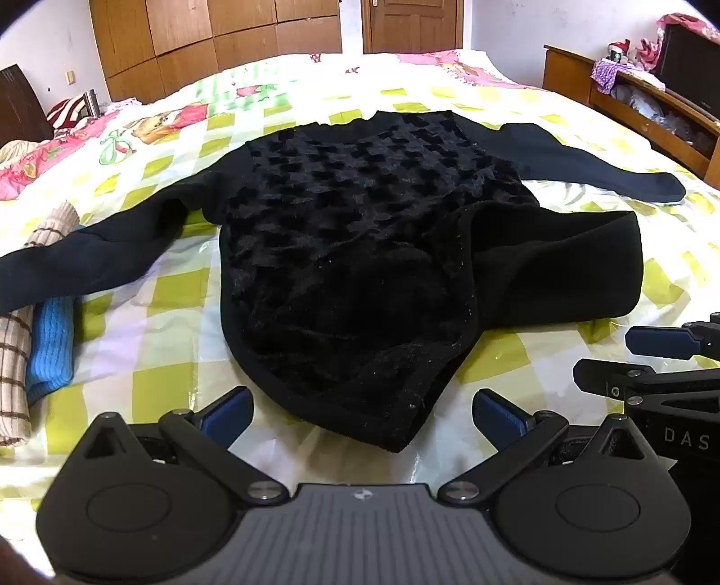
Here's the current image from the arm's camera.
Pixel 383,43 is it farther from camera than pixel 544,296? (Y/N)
Y

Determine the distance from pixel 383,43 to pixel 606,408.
304.0 centimetres

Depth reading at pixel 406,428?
13.5 centimetres

